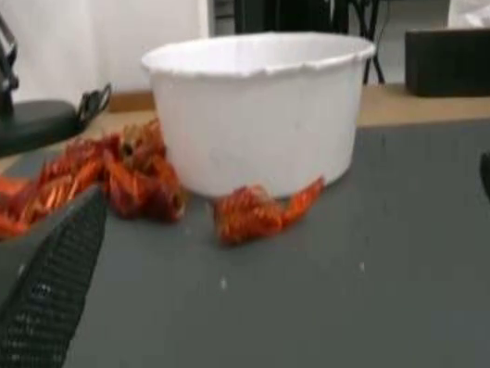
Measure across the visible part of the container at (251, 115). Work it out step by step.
Actual span ≈ 17.6 cm
Opposite edges: (158, 115), (357, 115)
Apparent span = 357 - 158 = 199 px
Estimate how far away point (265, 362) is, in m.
0.23
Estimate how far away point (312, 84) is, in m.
0.36
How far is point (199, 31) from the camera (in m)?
0.71
